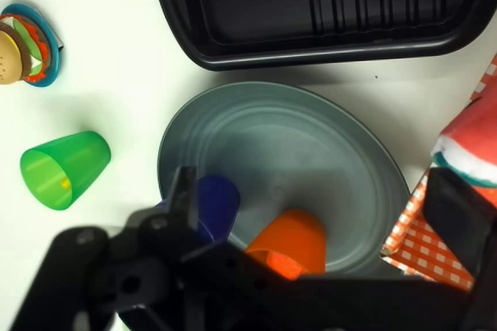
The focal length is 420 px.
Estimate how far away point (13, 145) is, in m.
0.613
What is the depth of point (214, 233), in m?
0.376
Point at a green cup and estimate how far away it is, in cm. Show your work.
Position in the image: (63, 164)
Edges: (32, 193), (94, 132)
Size in the image = √((94 − 32)² + (193 − 132)²) = 87 px
True size ≈ 10.0 cm
Depth = focal length × true size ÷ size in the image = 420 × 10.0 ÷ 87 = 48.3 cm
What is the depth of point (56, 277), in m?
0.094
